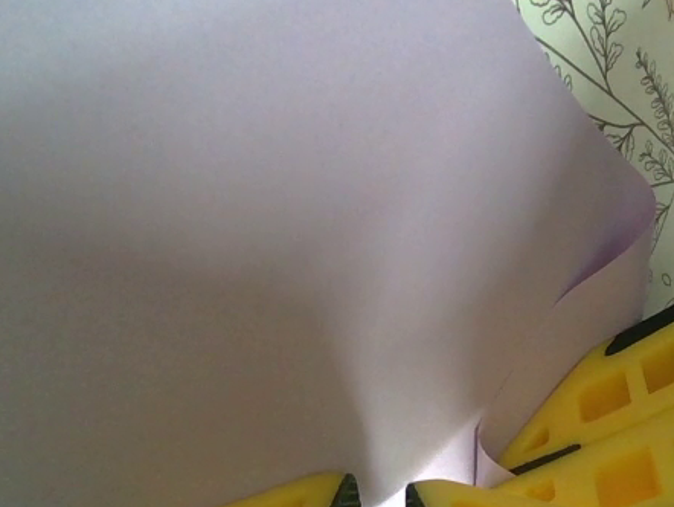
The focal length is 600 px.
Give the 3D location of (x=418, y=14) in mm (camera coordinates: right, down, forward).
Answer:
(11, -33, 83)

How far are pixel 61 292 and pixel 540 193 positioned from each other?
7.6 centimetres

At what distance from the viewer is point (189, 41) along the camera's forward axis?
6.8 cm

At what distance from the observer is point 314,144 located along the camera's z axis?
0.079 meters

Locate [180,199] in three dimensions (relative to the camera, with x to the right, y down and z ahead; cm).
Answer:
(-1.8, -0.6, 7.1)

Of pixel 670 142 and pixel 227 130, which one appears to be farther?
pixel 670 142

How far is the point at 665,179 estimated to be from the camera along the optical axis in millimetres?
122

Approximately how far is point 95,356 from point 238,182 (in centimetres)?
2.6

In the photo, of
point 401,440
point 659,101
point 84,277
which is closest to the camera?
point 84,277

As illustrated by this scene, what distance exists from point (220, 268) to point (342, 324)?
0.067 feet

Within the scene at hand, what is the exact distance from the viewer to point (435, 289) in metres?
0.094

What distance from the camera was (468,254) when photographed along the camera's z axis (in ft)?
0.315

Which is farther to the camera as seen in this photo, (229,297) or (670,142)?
(670,142)

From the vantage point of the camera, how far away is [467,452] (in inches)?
4.13

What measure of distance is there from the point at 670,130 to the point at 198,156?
100mm

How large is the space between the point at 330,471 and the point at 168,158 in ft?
0.166

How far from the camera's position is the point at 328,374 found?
0.086 metres

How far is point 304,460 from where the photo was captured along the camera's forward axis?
0.087m

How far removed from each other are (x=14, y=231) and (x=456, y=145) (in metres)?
0.060

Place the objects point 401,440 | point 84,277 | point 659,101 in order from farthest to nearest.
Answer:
1. point 659,101
2. point 401,440
3. point 84,277

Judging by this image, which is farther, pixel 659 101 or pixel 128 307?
pixel 659 101

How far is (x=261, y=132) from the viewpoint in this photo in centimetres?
7.5

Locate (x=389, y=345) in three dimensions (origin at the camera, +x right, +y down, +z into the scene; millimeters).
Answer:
(8, 14, 91)
